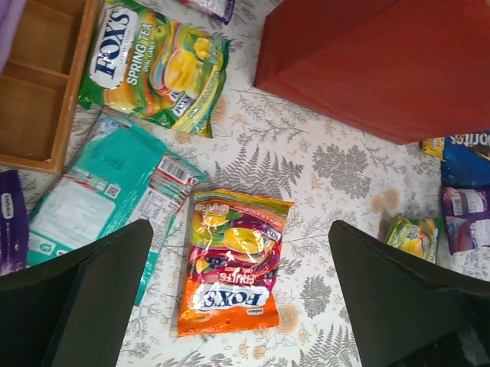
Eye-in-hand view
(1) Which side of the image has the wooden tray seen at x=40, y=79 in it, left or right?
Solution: Left.
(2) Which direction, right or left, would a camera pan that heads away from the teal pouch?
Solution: Right.
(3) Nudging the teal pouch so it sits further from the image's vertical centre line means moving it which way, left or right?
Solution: Left.
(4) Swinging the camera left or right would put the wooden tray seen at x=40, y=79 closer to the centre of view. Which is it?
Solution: Left.
